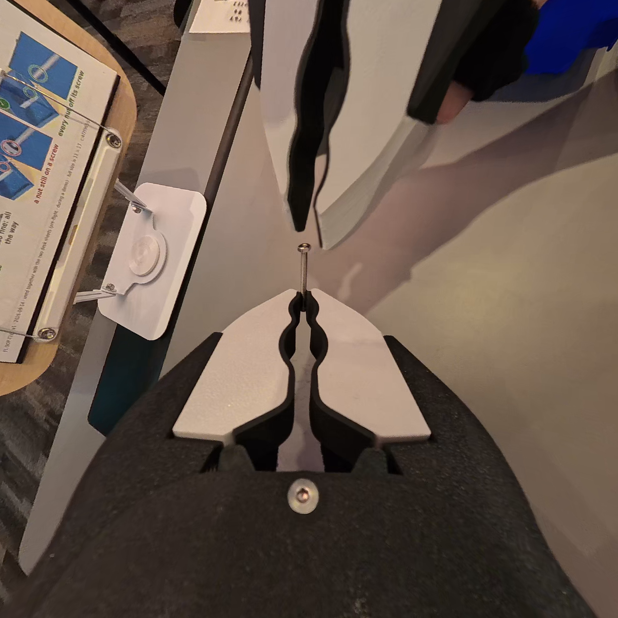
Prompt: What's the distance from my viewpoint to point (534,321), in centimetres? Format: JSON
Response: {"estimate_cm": 22.9}

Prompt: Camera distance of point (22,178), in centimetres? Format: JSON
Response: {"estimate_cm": 22.2}

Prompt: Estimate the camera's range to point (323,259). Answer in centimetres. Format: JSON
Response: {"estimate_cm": 30.7}

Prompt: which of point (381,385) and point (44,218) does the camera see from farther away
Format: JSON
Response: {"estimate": "point (44,218)"}

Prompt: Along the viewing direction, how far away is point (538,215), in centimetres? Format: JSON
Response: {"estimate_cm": 23.7}

